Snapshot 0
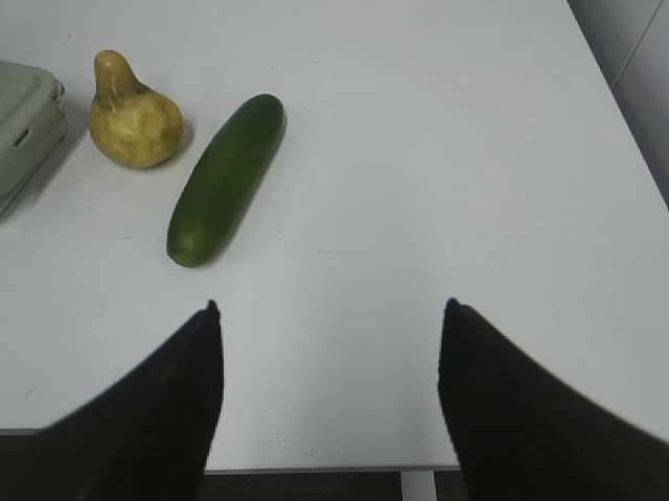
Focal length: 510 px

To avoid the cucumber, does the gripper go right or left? Right.
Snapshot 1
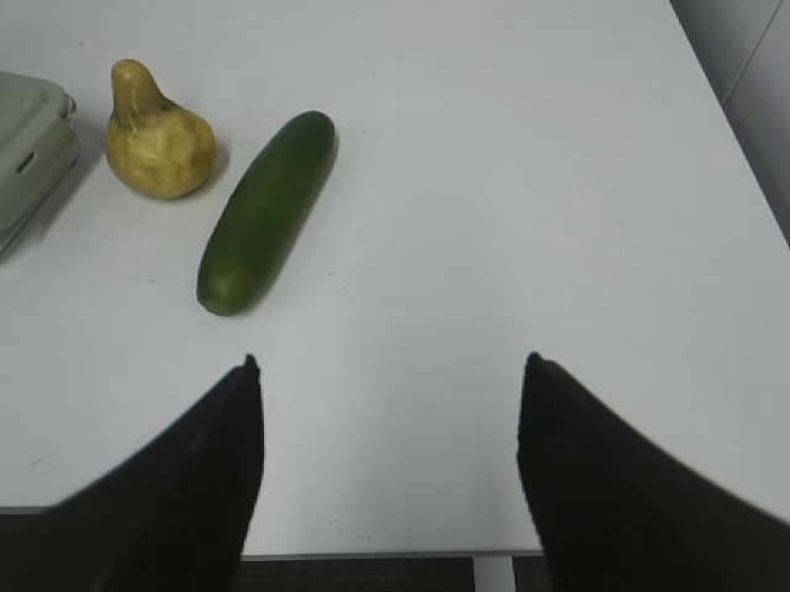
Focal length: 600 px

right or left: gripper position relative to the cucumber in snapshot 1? Right.
